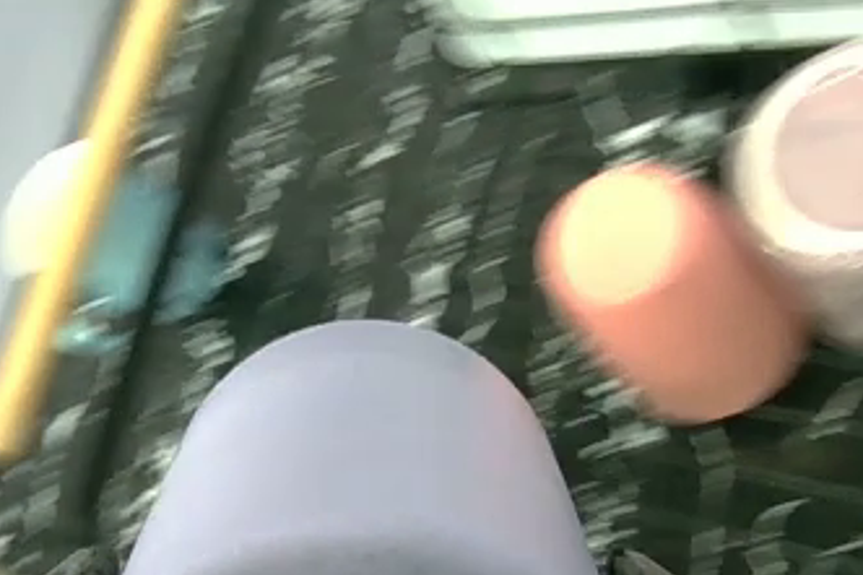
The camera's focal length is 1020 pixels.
Q1. The pink cup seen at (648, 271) lands on which side, right or left, if the image is flipped side-to-side?
A1. Left.

Q2. To slide the pink cup to the nearest side edge of the photo, which way should it move, left or right?
A2. Right.

